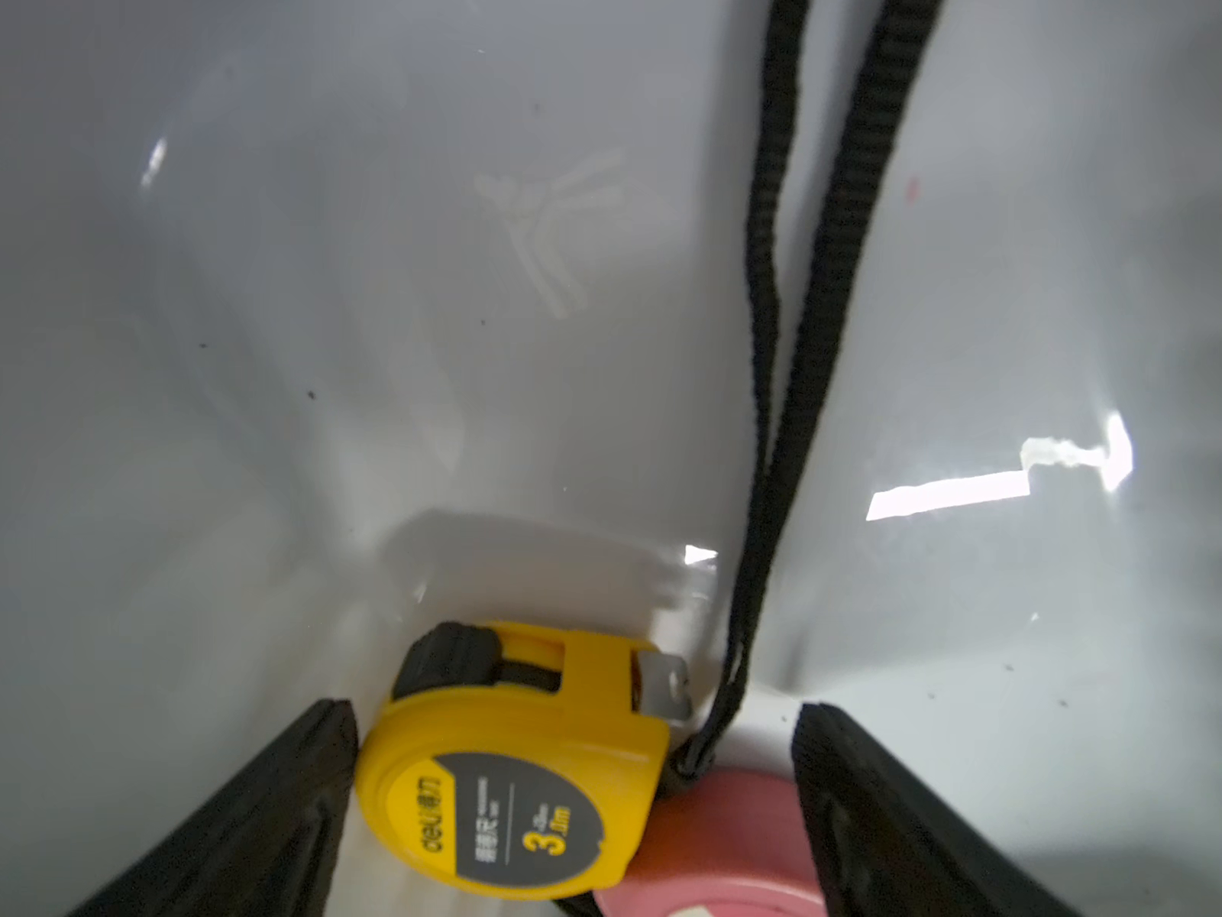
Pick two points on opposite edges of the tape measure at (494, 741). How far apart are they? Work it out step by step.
Real size: about 4.7 cm
Opposite edges: (388, 700), (650, 803)
Apparent size = sqrt((650 - 388)^2 + (803 - 700)^2) = 282 px
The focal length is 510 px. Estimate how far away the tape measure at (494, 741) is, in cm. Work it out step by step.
Distance from the camera = focal length * real size / apparent size = 510 * 4.7 / 282 = 8.5 cm
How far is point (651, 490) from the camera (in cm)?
8.7
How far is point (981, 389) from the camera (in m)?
0.070
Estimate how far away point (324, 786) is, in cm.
8.6
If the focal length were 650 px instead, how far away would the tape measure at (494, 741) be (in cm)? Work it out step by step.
Distance from the camera = focal length * real size / apparent size = 650 * 4.7 / 282 = 10.8 cm
